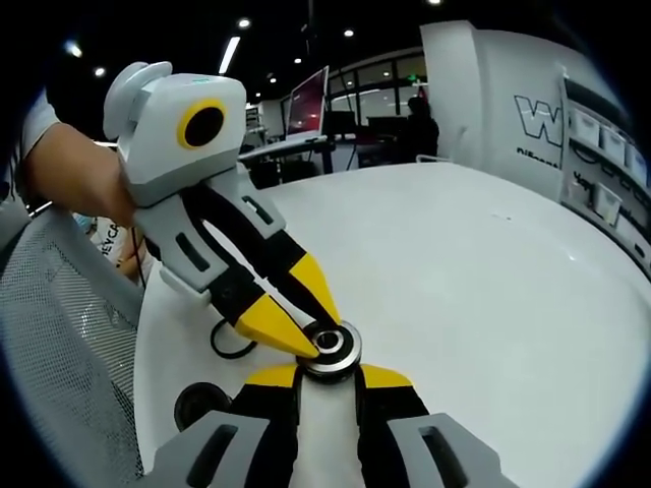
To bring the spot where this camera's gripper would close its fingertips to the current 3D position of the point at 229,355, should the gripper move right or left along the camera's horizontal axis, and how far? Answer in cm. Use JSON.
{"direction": "left", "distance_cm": 7.6}

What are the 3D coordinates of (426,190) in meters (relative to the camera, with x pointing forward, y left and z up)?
(0.444, -0.229, 0.161)

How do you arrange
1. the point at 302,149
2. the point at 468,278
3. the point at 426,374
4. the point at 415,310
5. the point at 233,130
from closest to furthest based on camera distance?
the point at 233,130 < the point at 426,374 < the point at 415,310 < the point at 468,278 < the point at 302,149

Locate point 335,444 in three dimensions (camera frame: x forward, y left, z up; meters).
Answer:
(0.084, -0.004, -0.100)

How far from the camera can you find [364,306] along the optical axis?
0.17 metres

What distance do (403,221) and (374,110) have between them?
3630 millimetres

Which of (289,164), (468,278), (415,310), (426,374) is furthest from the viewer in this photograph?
(289,164)

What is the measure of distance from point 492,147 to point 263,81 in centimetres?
414.2

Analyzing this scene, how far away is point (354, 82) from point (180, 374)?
4295 millimetres

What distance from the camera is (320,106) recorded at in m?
0.49

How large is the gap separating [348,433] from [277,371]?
5.5 centimetres

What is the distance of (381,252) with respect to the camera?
9.33 inches

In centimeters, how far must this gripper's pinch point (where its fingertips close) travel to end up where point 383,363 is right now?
3.4

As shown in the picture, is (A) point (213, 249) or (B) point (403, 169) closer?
(A) point (213, 249)

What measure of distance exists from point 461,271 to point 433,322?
83mm

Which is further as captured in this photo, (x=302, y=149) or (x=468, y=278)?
(x=302, y=149)

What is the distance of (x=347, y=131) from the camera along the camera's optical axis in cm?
221.3

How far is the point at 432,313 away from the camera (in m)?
0.16

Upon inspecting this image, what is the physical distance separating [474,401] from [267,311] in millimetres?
138

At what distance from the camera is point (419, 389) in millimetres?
107

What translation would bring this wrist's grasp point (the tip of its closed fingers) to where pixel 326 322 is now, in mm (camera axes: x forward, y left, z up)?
(7, 5, 22)

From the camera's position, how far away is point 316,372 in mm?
111

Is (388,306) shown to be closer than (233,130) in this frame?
No

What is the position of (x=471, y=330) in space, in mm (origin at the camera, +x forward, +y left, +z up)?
(136, -113, -56)

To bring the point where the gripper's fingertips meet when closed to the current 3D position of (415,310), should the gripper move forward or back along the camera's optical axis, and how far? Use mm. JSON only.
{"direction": "forward", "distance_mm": 37}

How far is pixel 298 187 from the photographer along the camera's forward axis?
0.51 metres

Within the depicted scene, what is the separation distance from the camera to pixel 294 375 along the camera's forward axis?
0.298 feet
